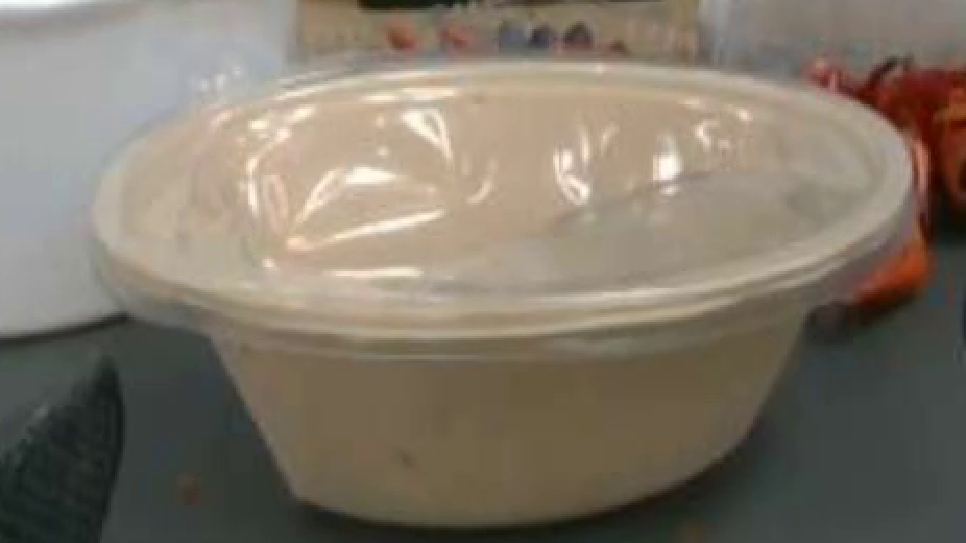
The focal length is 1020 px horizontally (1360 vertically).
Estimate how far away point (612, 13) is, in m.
0.702
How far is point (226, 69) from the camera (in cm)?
34.2
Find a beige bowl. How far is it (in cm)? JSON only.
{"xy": [503, 366], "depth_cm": 21.1}
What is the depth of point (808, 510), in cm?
26.2
